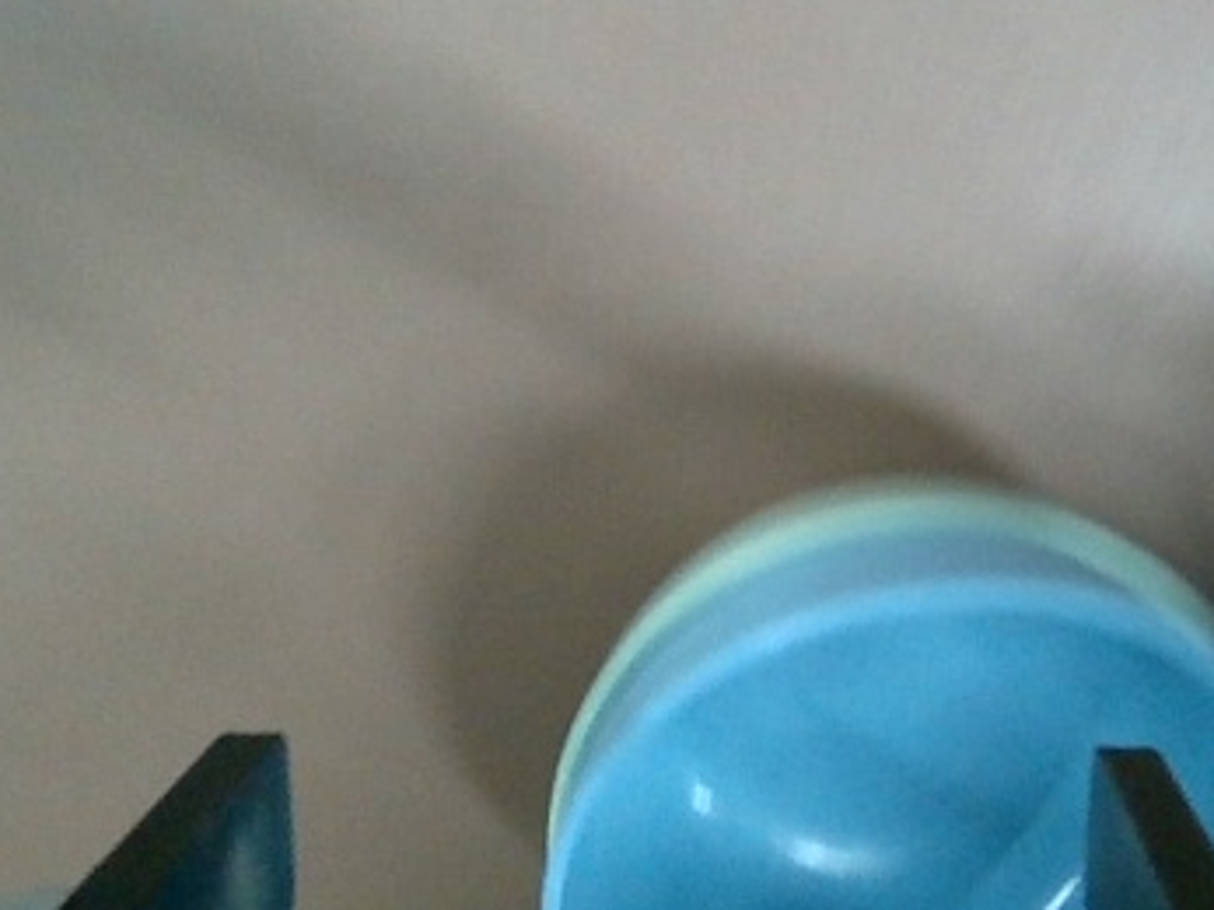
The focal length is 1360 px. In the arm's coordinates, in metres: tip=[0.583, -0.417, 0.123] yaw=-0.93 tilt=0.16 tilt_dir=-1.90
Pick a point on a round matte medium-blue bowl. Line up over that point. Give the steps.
Round matte medium-blue bowl: at (823, 782)
Going straight down, the gripper lands at: (682, 636)
Gap right in the picture ≈ 0.028 m
Gap up in the picture ≈ -0.065 m
Picture right, in the arm's axes = (cos(yaw), sin(yaw)) = (cos(-0.93), sin(-0.93)) = (0.598, -0.802)
Picture up, in the arm's axes = (-sin(yaw), cos(yaw)) = (0.802, 0.598)
Move = gap right × picture right + gap up × picture up = 0.028 × (0.598, -0.802) + (-0.065) × (0.802, 0.598) = (-0.035, -0.061) m
New position = tip + move = (0.583, -0.417) + (-0.035, -0.061) = (0.548, -0.478) m
Distance to move = √((-0.035)² + (-0.061)²) = 0.070 m
Already lined up (within 0.02 m)? 0.070 ≥ 0.02, so no
